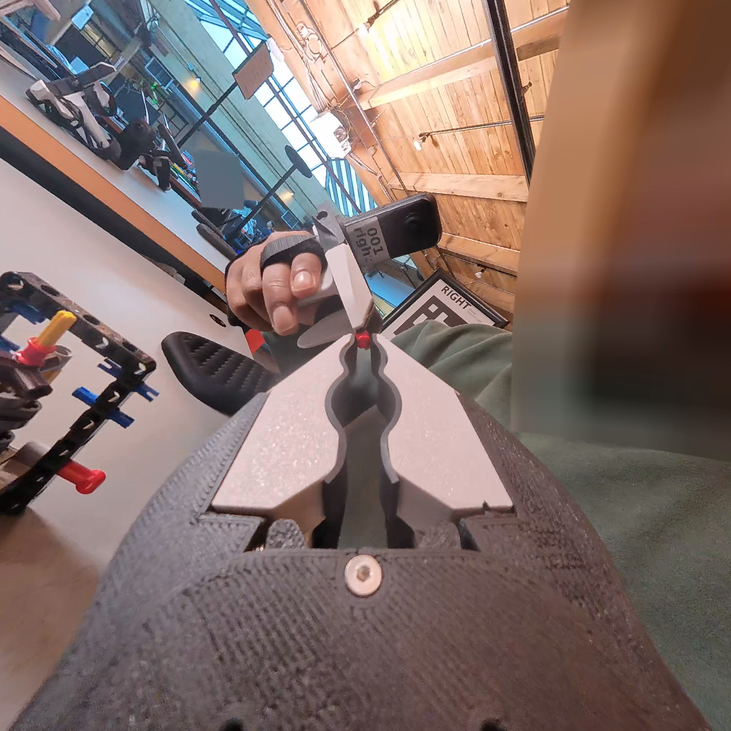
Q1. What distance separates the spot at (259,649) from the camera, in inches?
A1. 1.7

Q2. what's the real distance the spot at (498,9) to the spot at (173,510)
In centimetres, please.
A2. 317.8

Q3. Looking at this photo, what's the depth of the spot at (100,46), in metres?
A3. 4.173

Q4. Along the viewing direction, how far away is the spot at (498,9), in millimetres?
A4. 1999

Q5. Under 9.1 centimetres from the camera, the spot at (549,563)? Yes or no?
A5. Yes.

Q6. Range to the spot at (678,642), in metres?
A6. 0.154

